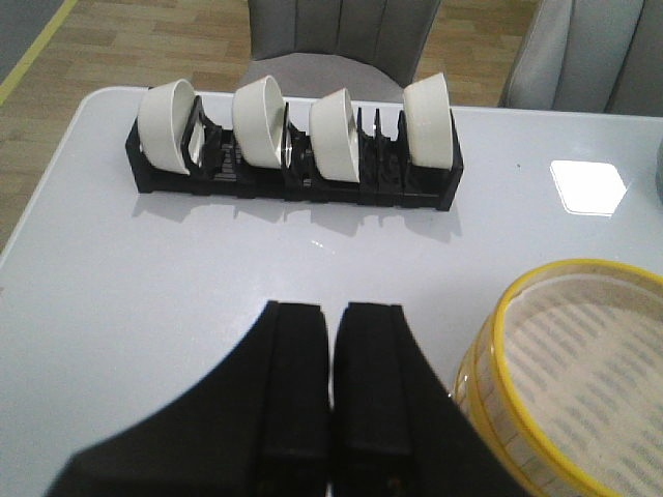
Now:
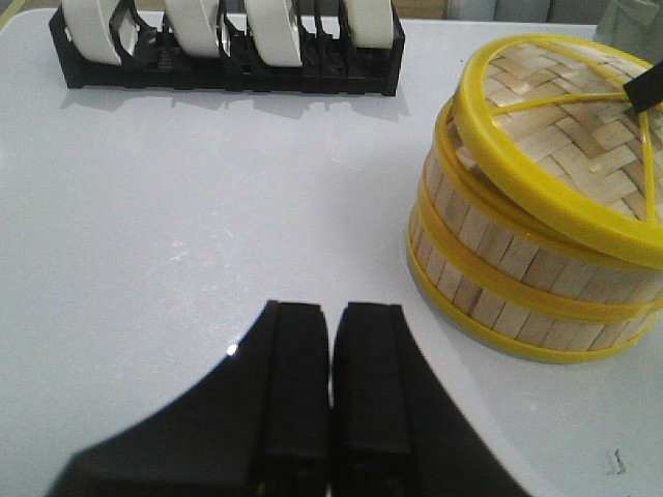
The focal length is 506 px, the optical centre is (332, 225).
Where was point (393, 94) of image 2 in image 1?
[447, 210]
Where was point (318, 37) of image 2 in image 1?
[377, 142]
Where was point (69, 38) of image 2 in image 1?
[142, 151]
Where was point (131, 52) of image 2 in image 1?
[196, 159]
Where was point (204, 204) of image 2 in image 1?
hidden
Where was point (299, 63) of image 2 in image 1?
[357, 179]
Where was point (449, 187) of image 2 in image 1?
[499, 405]
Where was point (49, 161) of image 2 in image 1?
[122, 283]
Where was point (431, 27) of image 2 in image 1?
[489, 118]
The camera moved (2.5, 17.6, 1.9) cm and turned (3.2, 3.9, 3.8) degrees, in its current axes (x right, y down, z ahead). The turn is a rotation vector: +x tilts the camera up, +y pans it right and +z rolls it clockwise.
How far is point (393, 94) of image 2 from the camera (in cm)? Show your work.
Match in image 1: (447, 210)
Lens distortion: small
Corrected for the turn = (447, 210) rotated by (-3.2, -3.9, -3.8) degrees = (411, 232)
Disparity in y = 232 - 94 = 138 px
Pixels from centre = 232 - 225 = 7 px
Depth = (focal length · move down - pixels from centre · move ahead) / disparity = (506 · 17.6 - 7 · 1.9) / 138 = (8905.6 - 13.3) / 138 = 8892.3 / 138 = 64.4 cm
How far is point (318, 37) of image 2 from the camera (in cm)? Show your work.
Match in image 1: (377, 142)
Lens distortion: small
Corrected for the turn = (377, 142) rotated by (-3.2, -3.9, -3.8) degrees = (338, 169)
Disparity in y = 169 - 37 = 132 px
Pixels from centre = 169 - 225 = -56 px
Depth = (focal length · move down - pixels from centre · move ahead) / disparity = (506 · 17.6 - (-56) · 1.9) / 132 = (8905.6 - (-106.4)) / 132 = 9012 / 132 = 68.3 cm
